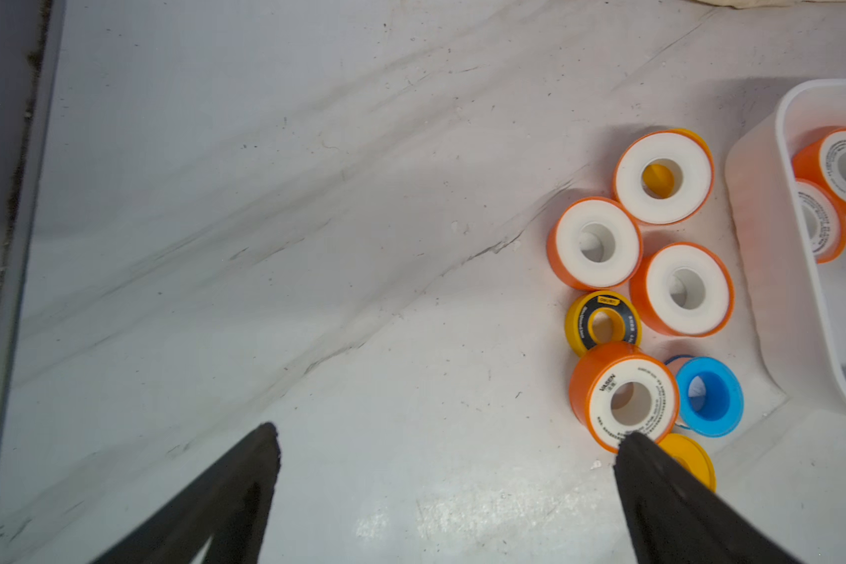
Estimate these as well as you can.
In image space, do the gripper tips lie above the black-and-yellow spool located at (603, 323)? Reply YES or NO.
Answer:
NO.
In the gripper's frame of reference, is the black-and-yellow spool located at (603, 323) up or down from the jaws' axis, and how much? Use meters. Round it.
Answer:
down: 0.08
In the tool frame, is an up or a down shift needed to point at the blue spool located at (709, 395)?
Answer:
down
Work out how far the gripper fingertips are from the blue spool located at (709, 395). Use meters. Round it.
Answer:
0.27
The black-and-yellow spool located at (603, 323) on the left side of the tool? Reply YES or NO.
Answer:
NO.
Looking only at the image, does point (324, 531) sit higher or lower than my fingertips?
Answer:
Lower.
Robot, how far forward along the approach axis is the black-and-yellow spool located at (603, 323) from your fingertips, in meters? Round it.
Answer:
0.16
